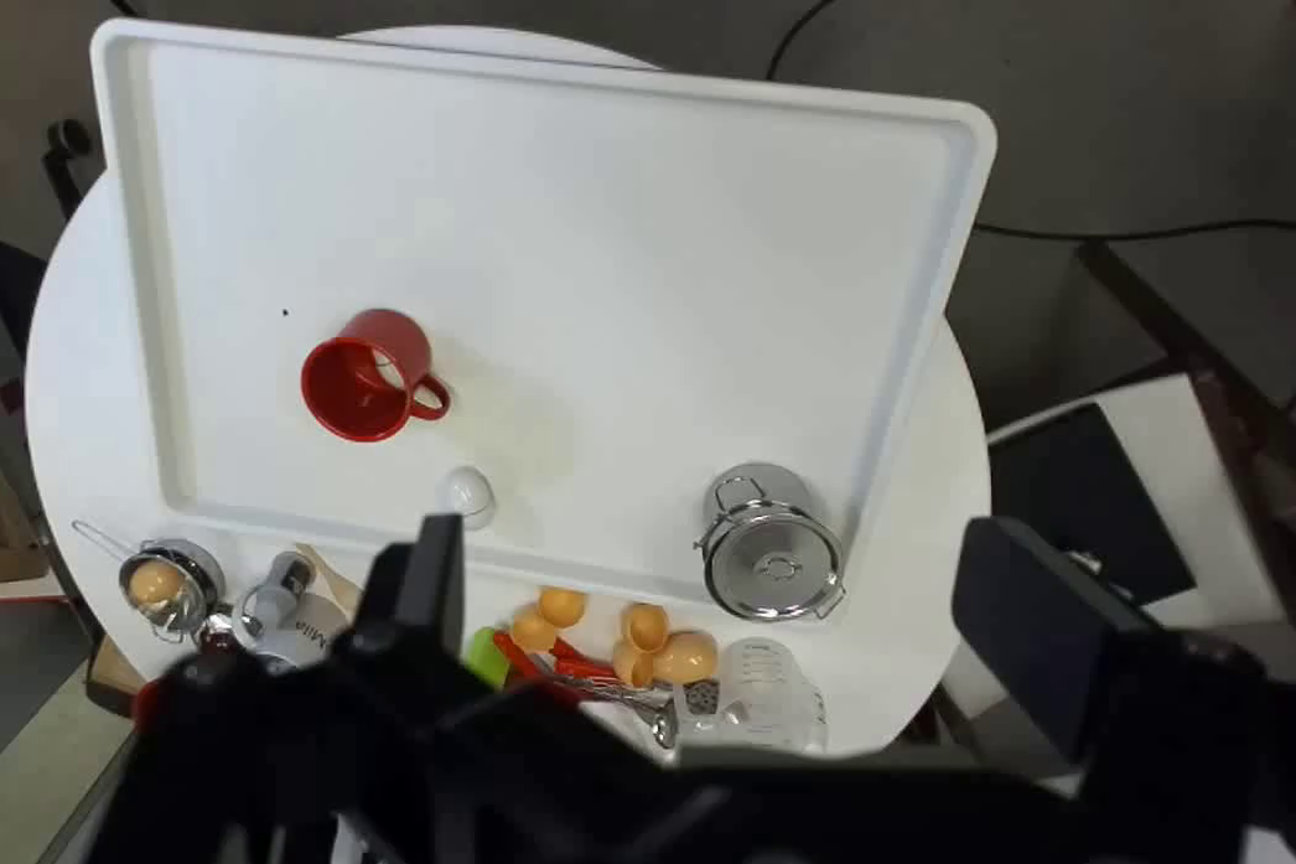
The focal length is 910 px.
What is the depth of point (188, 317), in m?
0.798
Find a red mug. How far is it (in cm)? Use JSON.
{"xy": [367, 391], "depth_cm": 76.7}
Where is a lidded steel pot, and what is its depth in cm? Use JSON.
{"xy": [776, 563], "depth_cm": 69.3}
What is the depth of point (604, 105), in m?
0.644
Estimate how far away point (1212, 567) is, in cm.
109.3
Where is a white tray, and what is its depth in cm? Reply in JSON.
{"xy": [608, 249], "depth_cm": 69.3}
